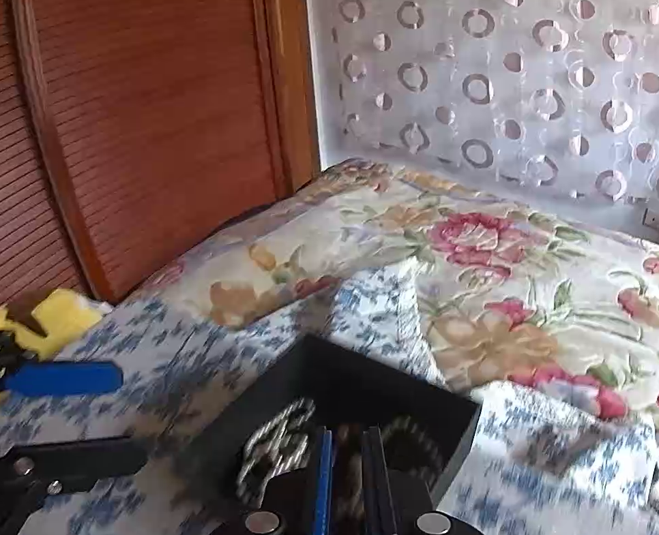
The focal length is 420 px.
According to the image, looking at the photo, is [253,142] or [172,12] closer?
[172,12]

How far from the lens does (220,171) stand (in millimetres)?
1167

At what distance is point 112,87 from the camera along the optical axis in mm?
810

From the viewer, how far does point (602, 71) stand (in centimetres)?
135.4

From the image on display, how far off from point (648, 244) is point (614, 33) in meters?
0.986

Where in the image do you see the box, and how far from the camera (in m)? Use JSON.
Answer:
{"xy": [348, 375], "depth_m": 0.267}

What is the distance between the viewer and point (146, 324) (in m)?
0.403

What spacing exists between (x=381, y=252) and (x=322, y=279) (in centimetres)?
17.6

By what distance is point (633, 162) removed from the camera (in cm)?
144.7

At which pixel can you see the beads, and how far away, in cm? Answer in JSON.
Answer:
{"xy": [280, 431], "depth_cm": 25.8}

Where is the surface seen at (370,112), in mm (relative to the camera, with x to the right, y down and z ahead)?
(203, -823, 2108)

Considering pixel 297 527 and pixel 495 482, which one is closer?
pixel 297 527

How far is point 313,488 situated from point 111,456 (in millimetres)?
91

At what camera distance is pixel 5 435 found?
28.6 centimetres

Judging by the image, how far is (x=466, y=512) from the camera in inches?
8.16

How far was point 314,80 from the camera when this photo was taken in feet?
7.154

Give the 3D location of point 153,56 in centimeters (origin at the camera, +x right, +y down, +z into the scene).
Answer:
(-42.5, -53.1, 87.4)

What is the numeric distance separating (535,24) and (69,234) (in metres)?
1.832

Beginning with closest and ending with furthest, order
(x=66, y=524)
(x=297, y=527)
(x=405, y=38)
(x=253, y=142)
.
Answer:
(x=297, y=527), (x=66, y=524), (x=253, y=142), (x=405, y=38)
